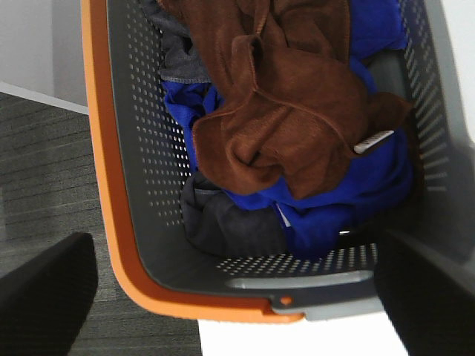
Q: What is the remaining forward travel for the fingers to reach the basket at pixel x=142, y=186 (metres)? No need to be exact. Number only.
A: 0.21
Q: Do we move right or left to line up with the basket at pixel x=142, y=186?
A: left
